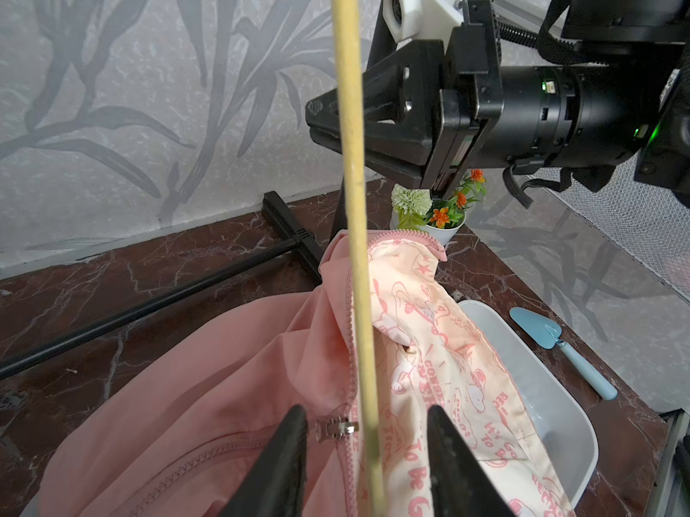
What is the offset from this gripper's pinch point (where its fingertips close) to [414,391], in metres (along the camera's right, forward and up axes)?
(0.045, 0.124, -0.046)

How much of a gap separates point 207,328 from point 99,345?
0.703 feet

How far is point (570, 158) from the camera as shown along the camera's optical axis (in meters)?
0.171

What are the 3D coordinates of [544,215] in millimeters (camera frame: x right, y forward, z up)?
(426, 580, 87)

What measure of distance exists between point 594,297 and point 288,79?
2.273ft

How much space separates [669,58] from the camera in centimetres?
14.1

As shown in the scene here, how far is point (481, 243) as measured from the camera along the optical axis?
651 mm

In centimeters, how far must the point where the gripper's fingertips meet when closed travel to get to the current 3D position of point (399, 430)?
13.2

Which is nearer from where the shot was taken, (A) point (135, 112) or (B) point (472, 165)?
(B) point (472, 165)

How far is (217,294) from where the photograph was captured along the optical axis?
1.484 feet

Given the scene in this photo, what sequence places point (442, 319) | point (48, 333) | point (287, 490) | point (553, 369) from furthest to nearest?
point (553, 369), point (48, 333), point (442, 319), point (287, 490)

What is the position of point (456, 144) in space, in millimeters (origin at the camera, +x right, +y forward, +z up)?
(60, 152, 58)

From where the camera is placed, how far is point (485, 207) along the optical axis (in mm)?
688

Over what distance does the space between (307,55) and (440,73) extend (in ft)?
1.255

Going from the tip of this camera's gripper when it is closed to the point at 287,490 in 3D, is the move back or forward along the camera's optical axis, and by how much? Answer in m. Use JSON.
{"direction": "back", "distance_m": 0.020}

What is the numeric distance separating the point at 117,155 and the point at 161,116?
7.7cm

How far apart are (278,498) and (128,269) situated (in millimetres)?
485

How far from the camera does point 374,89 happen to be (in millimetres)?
181

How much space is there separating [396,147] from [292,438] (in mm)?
142

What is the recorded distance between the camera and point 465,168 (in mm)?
175

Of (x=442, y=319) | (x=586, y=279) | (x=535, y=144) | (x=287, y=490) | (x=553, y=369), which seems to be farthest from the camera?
(x=586, y=279)

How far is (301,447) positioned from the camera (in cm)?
8.4

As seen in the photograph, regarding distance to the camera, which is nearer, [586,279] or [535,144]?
[535,144]

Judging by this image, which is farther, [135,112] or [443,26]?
[135,112]

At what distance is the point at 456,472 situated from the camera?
0.212ft

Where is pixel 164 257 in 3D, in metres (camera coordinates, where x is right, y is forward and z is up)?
(-0.274, 0.472, 0.001)

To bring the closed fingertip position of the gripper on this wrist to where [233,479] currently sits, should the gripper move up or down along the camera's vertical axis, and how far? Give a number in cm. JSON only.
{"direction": "down", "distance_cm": 7.5}
